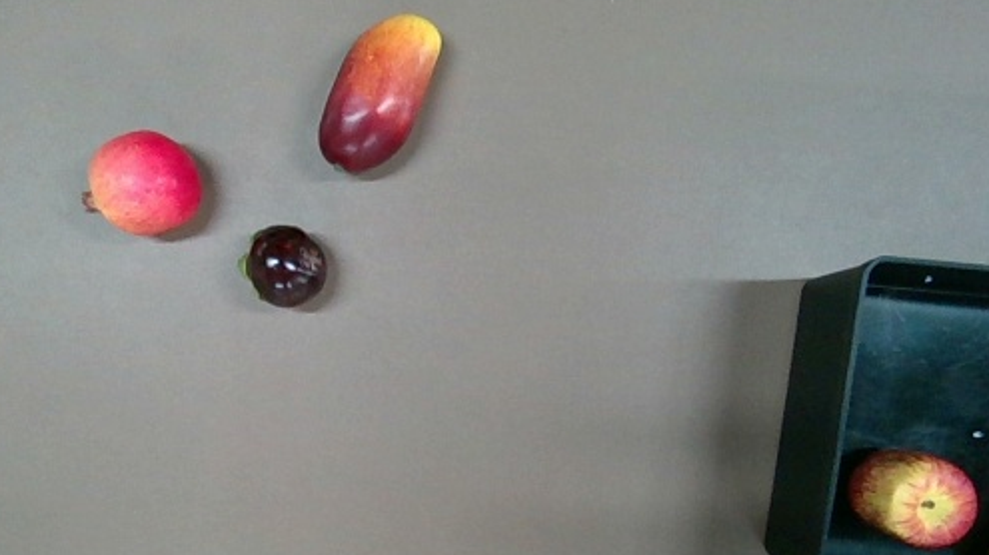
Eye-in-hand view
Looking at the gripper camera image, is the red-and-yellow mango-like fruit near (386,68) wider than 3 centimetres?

Yes.

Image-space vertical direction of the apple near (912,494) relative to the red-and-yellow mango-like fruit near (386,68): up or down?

Down.

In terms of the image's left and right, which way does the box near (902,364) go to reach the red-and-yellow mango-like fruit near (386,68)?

Left.

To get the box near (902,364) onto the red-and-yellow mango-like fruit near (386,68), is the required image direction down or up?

Up.

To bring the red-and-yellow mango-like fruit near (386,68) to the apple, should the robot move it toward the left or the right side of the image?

Right.

